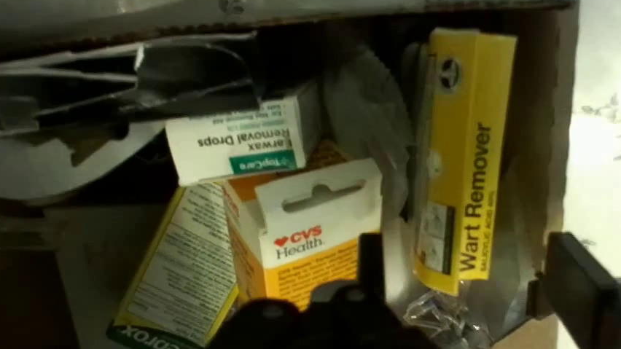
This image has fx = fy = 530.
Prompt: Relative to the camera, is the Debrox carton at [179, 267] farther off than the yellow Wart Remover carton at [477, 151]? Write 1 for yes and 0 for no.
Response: 1

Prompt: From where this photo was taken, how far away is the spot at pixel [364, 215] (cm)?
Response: About 19.7 centimeters.

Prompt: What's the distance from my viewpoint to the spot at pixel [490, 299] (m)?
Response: It's 0.211 meters away.

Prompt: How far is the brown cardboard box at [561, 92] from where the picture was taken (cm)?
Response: 16.9 centimeters from the camera.

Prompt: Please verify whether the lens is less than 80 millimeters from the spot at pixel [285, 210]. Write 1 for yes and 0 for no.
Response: 0

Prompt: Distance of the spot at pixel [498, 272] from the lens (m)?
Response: Around 0.204 meters.

